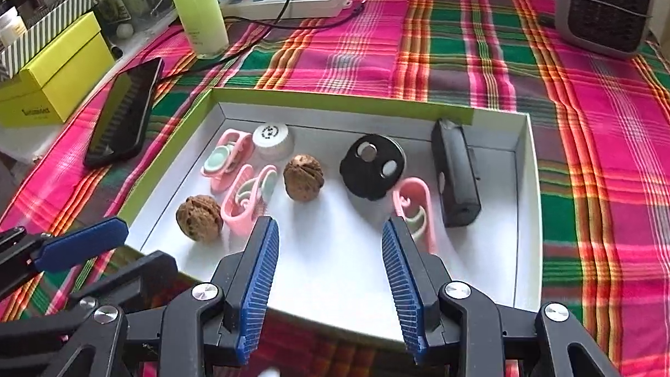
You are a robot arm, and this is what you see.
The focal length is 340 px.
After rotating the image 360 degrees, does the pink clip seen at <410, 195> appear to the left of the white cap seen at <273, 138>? No
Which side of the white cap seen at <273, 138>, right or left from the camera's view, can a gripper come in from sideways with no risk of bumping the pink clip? Left
